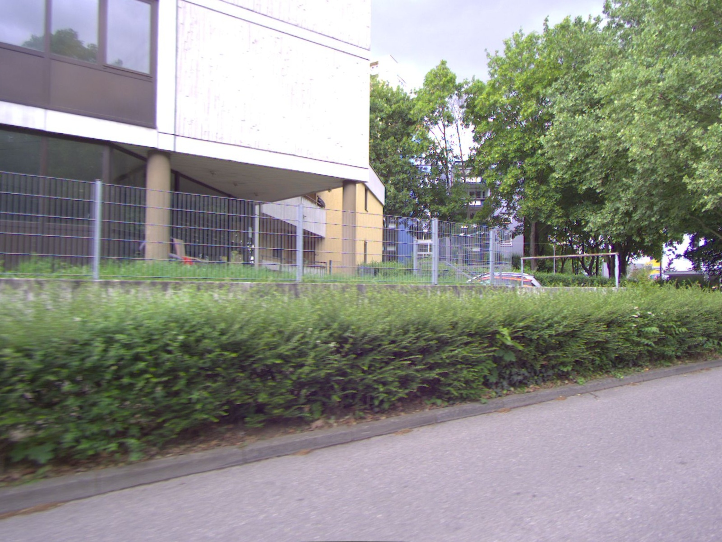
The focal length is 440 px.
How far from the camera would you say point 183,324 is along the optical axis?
3.50 meters

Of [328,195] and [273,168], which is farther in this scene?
[328,195]

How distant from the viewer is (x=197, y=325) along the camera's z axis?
354 cm

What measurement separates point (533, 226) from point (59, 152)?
36.1 metres

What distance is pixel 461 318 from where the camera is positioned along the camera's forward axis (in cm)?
481

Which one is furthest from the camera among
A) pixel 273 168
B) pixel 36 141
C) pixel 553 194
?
pixel 553 194

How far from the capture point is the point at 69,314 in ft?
10.9

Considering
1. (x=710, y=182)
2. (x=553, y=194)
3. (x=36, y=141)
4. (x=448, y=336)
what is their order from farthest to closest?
(x=553, y=194)
(x=710, y=182)
(x=36, y=141)
(x=448, y=336)

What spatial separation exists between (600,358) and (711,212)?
31209mm

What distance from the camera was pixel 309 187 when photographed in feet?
37.4

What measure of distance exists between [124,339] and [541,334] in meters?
4.57

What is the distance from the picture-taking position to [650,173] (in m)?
22.5

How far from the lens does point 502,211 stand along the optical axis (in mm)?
43973

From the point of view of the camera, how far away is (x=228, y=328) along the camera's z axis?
3722mm

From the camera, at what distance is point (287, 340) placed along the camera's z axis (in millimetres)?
3828

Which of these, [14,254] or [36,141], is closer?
[14,254]

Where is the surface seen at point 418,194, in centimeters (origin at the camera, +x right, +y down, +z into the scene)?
(462, -590, 3593)

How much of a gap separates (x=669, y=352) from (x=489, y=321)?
15.8 ft

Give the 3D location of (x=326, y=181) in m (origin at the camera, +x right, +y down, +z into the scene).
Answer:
(-0.84, -2.09, 10.81)

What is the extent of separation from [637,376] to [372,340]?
15.6ft

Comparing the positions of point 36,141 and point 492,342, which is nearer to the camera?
point 492,342

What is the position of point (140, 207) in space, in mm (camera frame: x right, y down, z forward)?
(-4481, -1229, 8972)

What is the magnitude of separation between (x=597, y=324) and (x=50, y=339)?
6.15m
